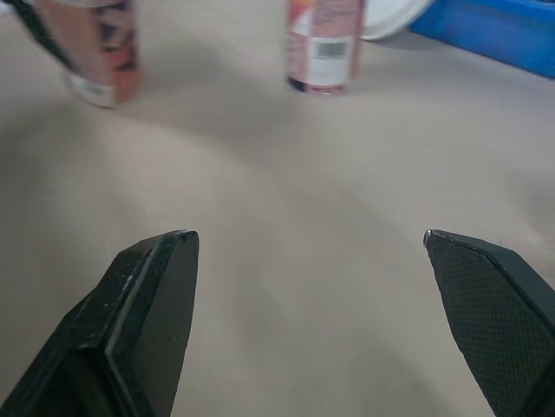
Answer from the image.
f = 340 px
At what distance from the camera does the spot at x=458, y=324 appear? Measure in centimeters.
8.4 centimeters
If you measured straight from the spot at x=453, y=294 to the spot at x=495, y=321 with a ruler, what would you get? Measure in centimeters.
1.7 centimeters
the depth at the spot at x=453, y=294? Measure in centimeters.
8.7 centimeters
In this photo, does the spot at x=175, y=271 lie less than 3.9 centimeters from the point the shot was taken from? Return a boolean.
false
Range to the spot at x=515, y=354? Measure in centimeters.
6.4 centimeters
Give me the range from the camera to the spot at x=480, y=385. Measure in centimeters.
7.4 centimeters
